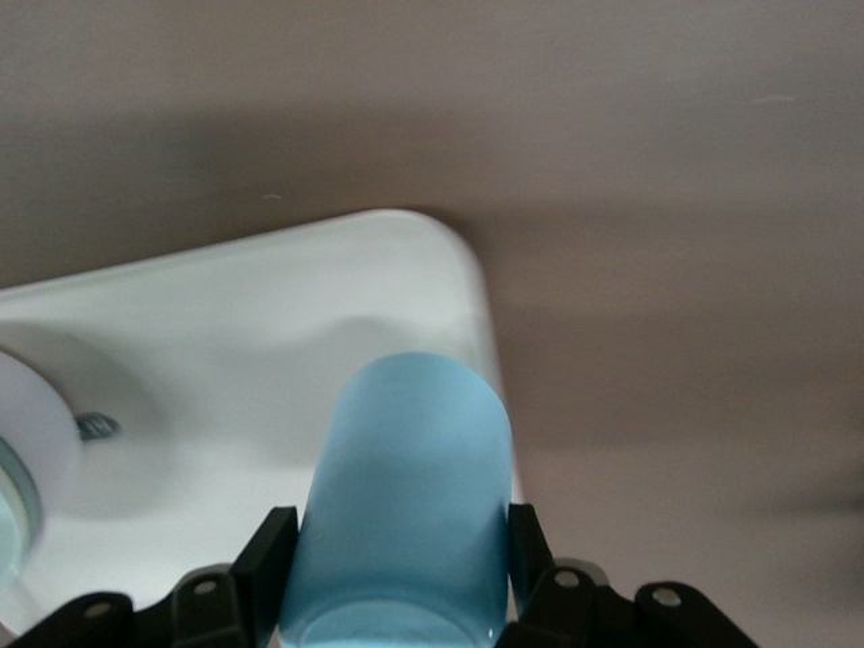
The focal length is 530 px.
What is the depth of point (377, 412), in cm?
16.1
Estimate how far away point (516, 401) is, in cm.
26.0
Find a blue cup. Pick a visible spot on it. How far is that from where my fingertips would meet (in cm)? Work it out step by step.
Where the fingertips would meet: at (403, 527), depth ≈ 16.4 cm
Blue cup: at (402, 493), depth ≈ 13.5 cm
Forward = object depth − fingertip depth = 13.5 − 16.4 = -2.9 cm
Right of the fingertips ≈ 0.2 cm
Down from the fingertips ≈ -2.0 cm
Distance = √(forward² + right² + down²) = √((-2.9)² + 0.2² + (-2.0)²) = 3.5 cm
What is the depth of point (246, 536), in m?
0.29
